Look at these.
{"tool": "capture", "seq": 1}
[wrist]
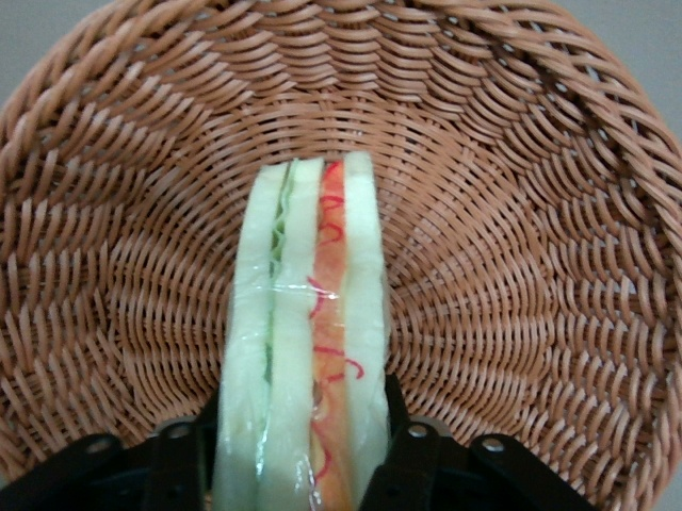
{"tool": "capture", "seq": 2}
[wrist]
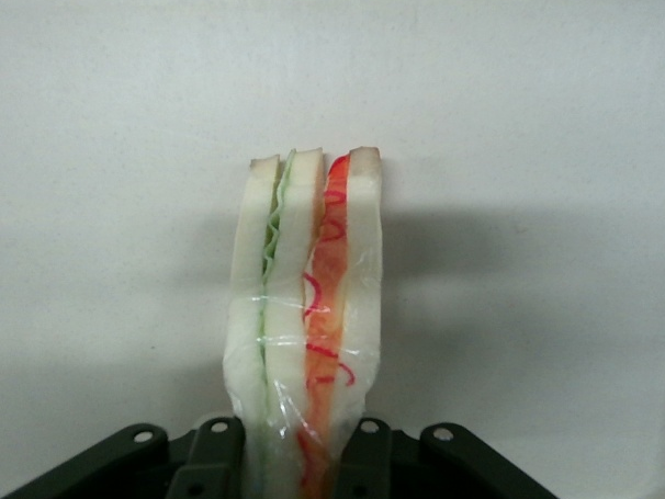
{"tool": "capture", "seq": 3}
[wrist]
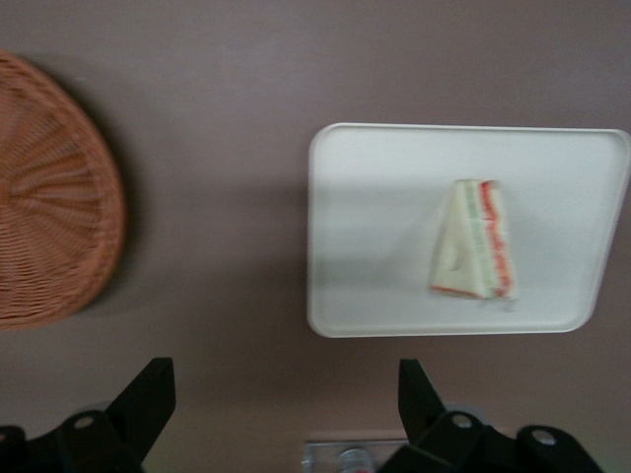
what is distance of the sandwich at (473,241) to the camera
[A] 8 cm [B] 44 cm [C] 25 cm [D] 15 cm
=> [B]
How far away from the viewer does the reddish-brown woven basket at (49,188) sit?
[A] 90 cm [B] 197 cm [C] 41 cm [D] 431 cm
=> [C]
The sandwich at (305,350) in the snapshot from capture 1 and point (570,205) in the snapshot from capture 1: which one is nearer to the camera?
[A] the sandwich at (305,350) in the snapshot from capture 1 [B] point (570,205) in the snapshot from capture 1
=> [A]
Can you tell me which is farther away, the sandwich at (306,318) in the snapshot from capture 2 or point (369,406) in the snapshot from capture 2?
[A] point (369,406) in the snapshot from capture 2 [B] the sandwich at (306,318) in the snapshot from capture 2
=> [A]
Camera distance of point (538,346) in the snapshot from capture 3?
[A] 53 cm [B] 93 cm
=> [A]
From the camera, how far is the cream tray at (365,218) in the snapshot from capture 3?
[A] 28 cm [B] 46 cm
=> [B]
